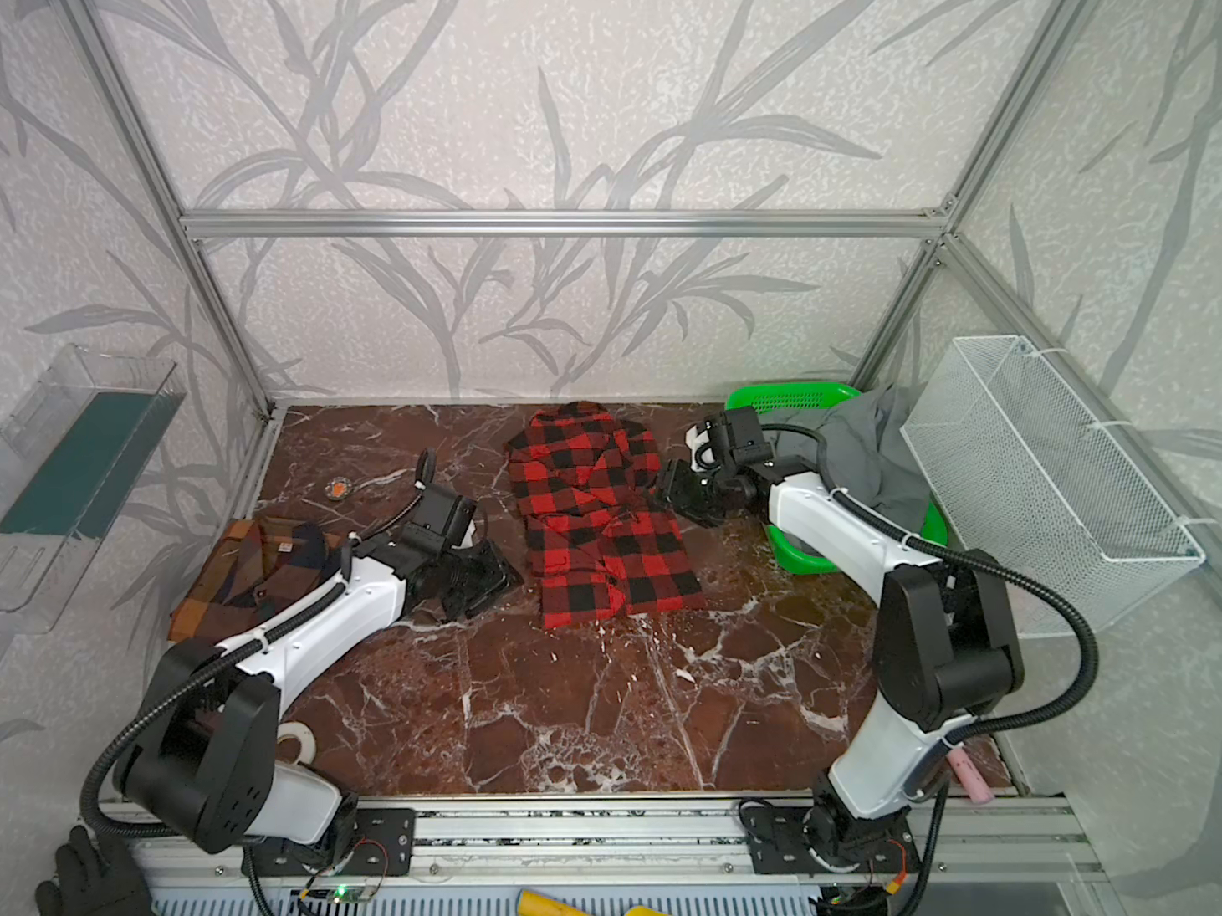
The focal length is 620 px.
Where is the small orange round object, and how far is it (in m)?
(336, 488), 1.109 m
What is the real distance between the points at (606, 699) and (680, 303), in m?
0.692
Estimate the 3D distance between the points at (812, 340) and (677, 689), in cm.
72.1
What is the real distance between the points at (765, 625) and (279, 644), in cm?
73.6
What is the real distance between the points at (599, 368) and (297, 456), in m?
0.611
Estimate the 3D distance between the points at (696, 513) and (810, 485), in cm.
21.9
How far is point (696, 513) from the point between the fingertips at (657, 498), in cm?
10.3
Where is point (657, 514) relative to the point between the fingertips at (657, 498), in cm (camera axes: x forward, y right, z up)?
9.6, 2.0, -3.3
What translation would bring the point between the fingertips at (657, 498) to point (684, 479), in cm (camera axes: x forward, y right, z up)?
-9.8, 1.7, 3.3
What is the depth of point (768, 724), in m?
0.858
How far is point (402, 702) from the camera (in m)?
0.872
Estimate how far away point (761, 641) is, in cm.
93.3
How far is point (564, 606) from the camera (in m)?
0.926
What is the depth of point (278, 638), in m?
0.490
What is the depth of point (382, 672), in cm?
90.0
